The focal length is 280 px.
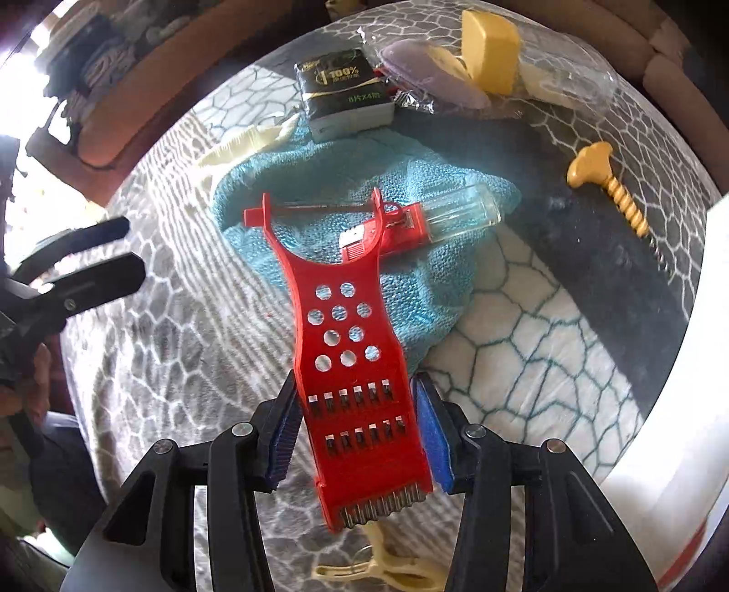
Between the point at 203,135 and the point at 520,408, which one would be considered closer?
the point at 520,408

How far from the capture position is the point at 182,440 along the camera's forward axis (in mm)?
129

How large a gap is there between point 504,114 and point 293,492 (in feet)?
0.850

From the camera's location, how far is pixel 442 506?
0.333 feet

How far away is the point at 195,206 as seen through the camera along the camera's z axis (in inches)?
6.38

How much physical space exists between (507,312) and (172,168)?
0.263 meters

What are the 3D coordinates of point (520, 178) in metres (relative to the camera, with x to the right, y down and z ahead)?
(0.092, -0.070, 0.129)

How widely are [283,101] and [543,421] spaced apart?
0.267 meters

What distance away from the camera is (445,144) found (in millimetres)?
140

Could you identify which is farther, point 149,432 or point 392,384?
point 149,432

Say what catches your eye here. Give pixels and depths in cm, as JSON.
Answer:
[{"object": "teal cloth", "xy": [410, 255], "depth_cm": 12.0}, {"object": "red grater", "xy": [351, 364], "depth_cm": 10.0}]

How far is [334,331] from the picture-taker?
100mm

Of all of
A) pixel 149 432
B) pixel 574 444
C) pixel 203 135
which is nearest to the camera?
pixel 574 444

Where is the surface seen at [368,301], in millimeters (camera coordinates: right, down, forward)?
(4, 0, 104)

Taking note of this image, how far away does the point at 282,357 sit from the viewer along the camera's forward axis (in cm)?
12.9

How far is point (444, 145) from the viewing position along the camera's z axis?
140 mm

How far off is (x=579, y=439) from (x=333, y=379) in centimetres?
12.7

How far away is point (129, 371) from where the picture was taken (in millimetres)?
146
